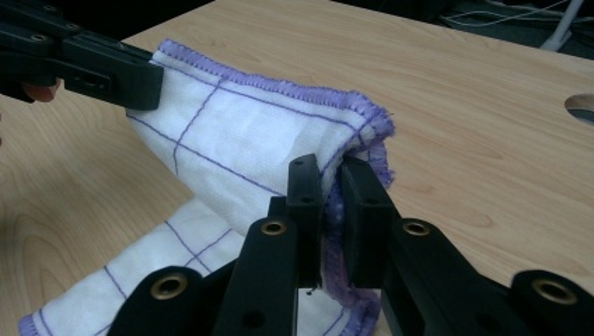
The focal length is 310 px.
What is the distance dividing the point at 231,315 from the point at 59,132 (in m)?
0.363

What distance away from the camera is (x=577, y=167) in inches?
8.64

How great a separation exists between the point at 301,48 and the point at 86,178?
27.7 cm

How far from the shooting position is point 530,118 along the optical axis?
25.8 cm

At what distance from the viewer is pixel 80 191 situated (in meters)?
0.255

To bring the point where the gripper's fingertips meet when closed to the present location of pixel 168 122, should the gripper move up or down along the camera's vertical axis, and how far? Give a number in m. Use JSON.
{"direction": "up", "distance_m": 0.029}

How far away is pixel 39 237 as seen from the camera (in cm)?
22.6

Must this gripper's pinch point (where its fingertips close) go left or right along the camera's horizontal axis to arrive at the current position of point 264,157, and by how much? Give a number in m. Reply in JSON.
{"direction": "left", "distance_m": 0.020}

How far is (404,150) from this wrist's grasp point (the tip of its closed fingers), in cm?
15.9

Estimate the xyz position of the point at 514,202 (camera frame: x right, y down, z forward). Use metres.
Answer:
(0.149, 0.023, 0.205)

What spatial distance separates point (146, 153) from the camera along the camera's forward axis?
279mm

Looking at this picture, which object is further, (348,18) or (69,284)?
(348,18)

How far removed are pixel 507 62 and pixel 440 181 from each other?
0.629 feet

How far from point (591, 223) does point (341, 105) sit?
0.660 ft

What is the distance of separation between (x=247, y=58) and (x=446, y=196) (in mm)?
284

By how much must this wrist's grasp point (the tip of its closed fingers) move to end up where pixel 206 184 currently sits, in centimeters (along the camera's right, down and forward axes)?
(-4.5, -0.2, 1.2)

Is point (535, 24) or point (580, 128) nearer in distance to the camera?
point (580, 128)

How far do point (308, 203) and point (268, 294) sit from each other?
2.7 cm

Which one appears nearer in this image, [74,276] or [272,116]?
[272,116]

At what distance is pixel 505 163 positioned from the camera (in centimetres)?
22.9

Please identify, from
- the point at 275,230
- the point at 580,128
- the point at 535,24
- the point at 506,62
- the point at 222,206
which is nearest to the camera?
the point at 275,230

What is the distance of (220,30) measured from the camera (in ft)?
1.463

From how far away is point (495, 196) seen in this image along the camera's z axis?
21.0cm

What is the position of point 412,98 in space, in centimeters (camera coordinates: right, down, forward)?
(11.3, -6.8, 29.2)

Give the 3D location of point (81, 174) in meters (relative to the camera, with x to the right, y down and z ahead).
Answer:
(-0.190, 0.005, 0.268)

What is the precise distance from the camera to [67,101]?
35.6 cm

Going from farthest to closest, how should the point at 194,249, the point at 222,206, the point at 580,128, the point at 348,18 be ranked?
the point at 348,18, the point at 580,128, the point at 194,249, the point at 222,206
